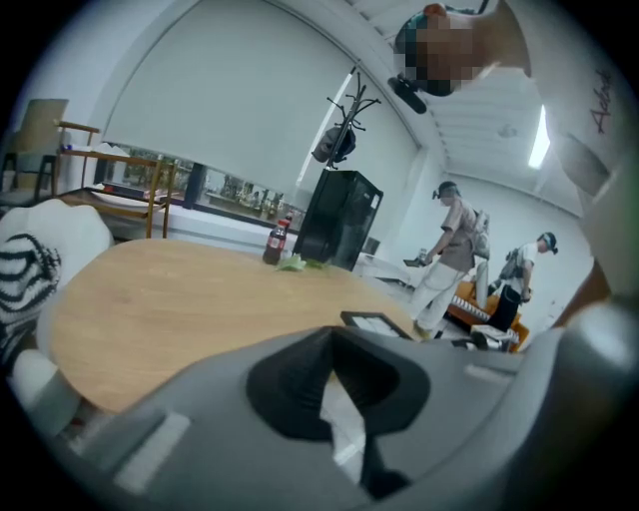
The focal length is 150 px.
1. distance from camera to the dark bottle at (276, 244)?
52.6cm
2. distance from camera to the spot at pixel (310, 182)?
147.1cm
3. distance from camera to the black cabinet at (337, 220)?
106.7cm
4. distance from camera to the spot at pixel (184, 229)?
83.5cm
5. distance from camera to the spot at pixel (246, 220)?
134.1cm
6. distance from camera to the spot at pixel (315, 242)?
120.3cm
